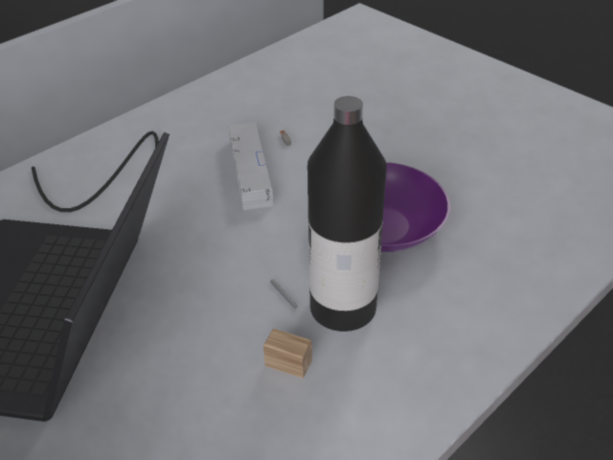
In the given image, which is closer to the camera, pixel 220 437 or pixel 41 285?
pixel 220 437

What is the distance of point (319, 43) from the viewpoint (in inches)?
58.89

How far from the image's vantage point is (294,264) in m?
1.020

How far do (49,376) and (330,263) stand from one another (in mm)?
362

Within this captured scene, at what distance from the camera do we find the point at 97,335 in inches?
36.56

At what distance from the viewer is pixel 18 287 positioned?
977 mm

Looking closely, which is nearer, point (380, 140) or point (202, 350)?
point (202, 350)

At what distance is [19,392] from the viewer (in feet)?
2.793

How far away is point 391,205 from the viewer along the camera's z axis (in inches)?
43.42

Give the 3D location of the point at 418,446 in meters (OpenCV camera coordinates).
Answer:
(0.124, 0.239, 0.804)

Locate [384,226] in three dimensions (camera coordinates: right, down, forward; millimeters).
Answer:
(115, -5, 1069)

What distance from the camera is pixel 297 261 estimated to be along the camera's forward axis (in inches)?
40.31

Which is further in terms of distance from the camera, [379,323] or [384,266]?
[384,266]

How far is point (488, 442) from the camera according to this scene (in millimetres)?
1739

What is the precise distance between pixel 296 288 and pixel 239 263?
0.312 ft

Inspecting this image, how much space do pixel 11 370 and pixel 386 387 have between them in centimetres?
45.0

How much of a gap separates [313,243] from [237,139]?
390 mm
